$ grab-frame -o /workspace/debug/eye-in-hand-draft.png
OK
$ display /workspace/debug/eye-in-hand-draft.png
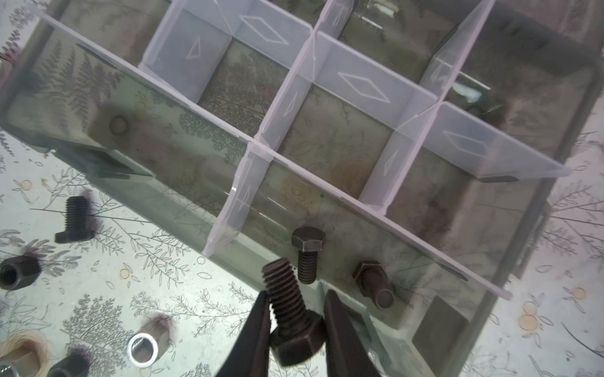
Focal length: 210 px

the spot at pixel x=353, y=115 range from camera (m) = 0.166
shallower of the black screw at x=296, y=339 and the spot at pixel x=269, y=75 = black screw at x=296, y=339
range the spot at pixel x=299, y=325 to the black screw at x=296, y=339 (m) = 0.007
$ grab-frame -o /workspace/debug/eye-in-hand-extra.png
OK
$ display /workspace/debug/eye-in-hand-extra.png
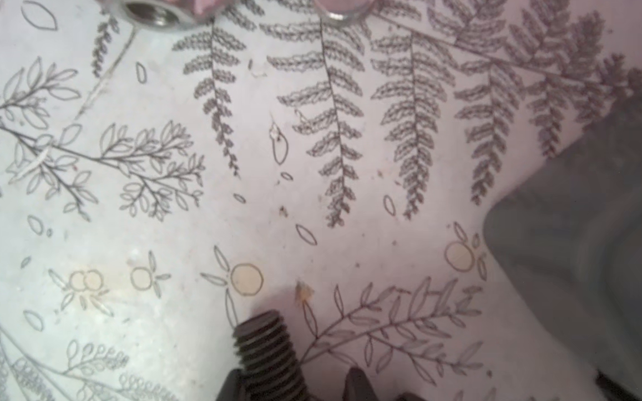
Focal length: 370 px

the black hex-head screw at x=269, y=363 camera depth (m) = 0.087
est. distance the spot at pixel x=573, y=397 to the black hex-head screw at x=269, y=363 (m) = 0.082
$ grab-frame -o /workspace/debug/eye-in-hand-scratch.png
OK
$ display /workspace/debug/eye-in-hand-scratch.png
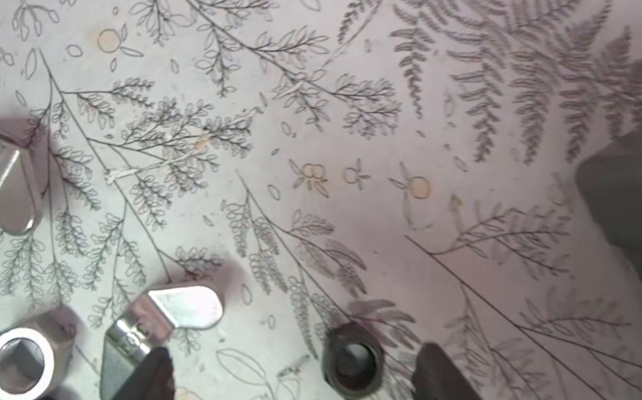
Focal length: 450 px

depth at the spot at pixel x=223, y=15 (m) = 0.174
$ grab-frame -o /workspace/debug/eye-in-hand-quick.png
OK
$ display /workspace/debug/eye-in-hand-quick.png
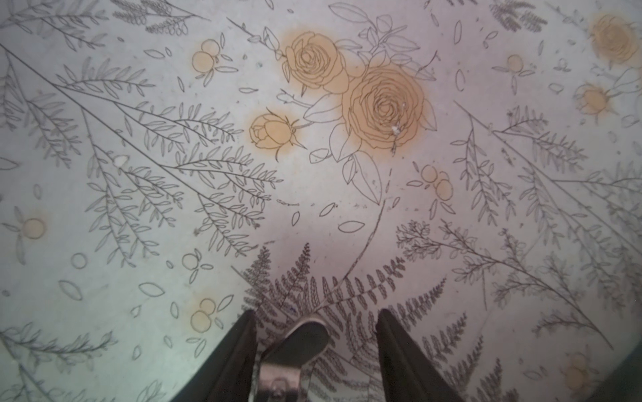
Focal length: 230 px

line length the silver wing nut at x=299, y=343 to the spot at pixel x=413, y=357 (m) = 0.046
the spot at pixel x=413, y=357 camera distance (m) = 0.068
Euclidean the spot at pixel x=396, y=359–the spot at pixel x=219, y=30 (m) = 0.149
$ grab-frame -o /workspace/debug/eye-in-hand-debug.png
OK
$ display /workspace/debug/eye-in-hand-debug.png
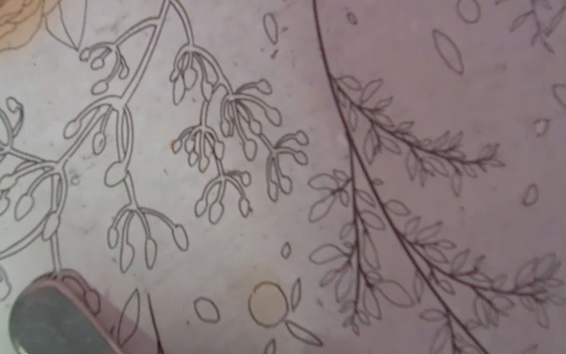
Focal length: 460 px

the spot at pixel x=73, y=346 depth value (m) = 0.089
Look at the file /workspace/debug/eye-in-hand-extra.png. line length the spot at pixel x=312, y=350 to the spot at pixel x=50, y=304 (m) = 0.070
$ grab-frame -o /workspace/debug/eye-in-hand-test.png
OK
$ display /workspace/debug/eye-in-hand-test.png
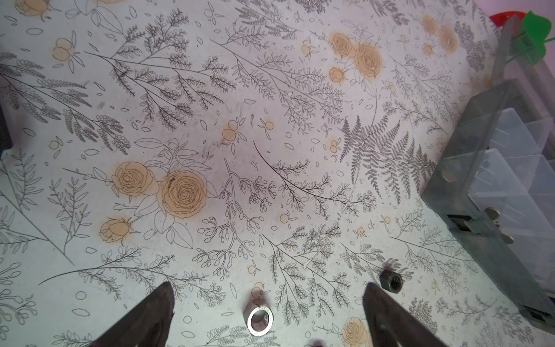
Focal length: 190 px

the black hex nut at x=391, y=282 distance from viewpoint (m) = 0.226
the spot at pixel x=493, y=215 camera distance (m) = 0.227
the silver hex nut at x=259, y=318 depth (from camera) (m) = 0.174
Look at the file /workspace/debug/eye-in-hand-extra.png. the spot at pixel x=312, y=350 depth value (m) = 0.101
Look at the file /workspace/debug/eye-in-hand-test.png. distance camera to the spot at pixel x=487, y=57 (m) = 0.330
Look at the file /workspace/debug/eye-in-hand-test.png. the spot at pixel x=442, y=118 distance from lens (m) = 0.283
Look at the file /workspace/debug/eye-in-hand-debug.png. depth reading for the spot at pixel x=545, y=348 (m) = 0.129
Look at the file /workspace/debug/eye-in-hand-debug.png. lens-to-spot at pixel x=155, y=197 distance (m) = 0.101
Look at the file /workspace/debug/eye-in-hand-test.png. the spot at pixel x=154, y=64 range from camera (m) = 0.173
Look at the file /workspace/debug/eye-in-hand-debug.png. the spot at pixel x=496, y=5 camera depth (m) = 0.126
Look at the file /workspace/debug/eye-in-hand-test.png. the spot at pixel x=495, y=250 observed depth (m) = 0.234
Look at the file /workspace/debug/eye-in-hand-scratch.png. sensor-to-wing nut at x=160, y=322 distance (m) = 0.161
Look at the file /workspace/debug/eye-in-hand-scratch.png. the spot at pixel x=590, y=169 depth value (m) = 0.186
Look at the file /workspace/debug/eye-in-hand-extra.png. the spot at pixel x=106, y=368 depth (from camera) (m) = 0.099
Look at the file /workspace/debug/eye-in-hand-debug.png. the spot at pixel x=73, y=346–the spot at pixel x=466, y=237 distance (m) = 0.091
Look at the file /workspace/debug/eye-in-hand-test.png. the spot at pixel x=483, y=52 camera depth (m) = 0.326
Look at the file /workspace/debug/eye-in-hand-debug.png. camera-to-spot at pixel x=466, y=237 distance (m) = 0.123
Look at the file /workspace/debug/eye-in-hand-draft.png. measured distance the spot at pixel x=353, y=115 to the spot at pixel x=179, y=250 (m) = 0.168
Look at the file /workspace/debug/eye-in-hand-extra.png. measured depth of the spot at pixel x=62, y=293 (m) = 0.097
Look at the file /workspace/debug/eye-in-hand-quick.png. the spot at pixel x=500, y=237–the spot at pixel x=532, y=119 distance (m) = 0.062
